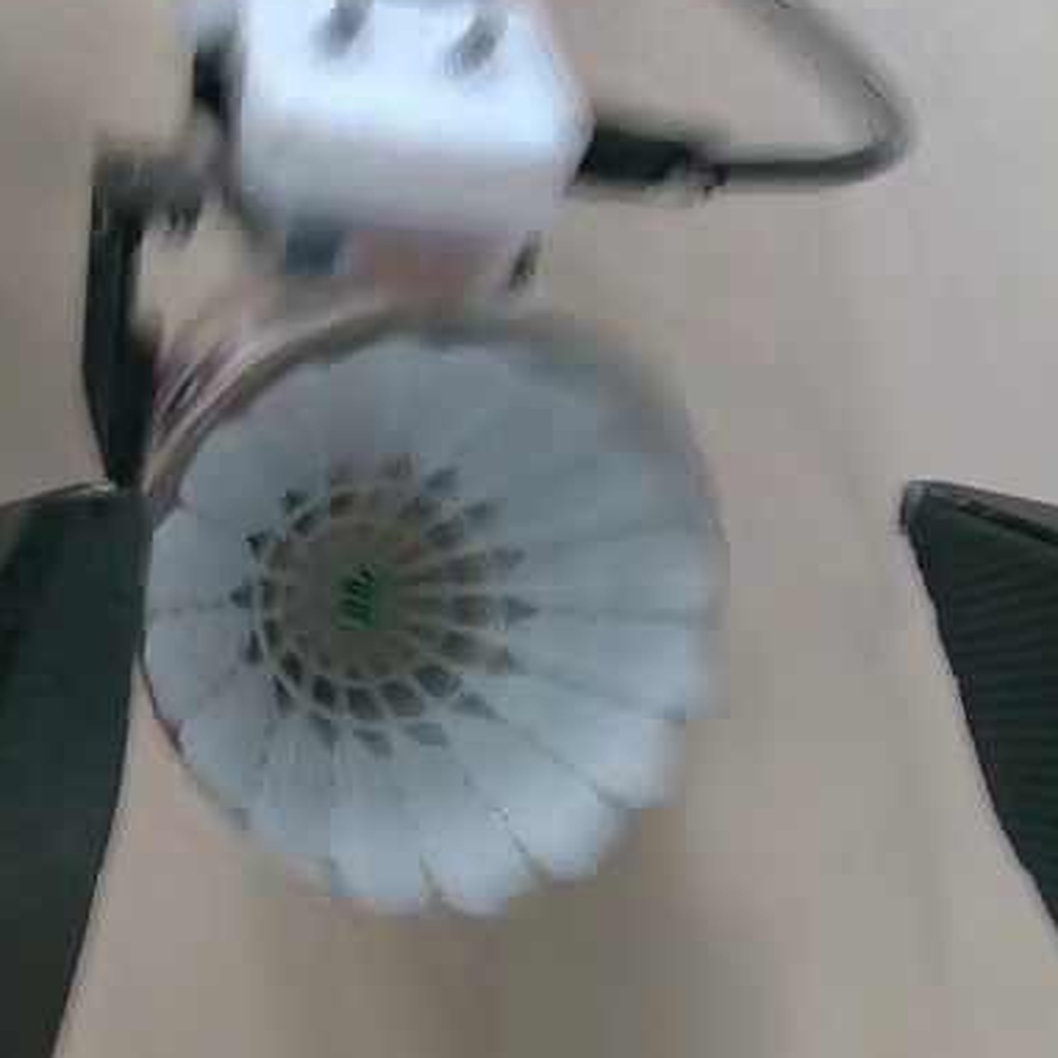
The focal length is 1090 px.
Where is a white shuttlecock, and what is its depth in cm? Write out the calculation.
Pixel: (434, 576)
Edges: (425, 905), (443, 344)
Size in the image = sqrt((443 - 425)**2 + (905 - 344)**2) = 561 px
Actual size ~ 6.9 cm
Distance = focal length * actual size / size in the image = 1090 * 6.9 / 561 = 13.4 cm
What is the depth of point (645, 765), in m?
0.135
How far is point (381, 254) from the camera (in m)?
0.157
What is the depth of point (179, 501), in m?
0.125
